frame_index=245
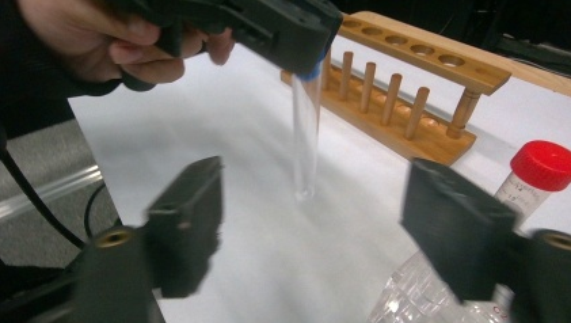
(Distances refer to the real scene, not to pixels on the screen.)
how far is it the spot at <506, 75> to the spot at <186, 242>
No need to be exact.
0.29 m
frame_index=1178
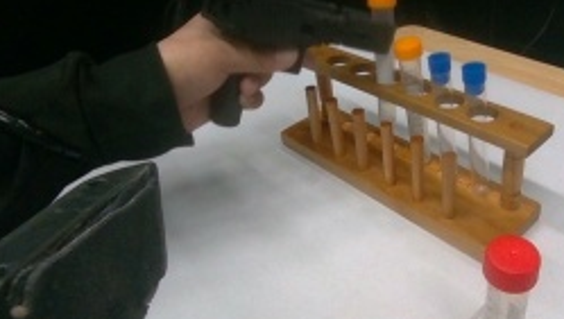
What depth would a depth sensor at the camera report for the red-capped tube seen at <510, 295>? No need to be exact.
0.18 m
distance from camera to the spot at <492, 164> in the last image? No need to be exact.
0.42 m
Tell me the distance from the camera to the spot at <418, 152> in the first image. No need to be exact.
0.29 m
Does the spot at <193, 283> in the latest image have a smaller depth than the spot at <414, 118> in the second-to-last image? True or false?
false
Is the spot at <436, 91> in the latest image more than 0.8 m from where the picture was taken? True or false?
false
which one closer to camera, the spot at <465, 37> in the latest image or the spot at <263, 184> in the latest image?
the spot at <263, 184> in the latest image
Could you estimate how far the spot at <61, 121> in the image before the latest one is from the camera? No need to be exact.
1.22 m
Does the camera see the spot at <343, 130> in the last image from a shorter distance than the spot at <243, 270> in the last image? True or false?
false
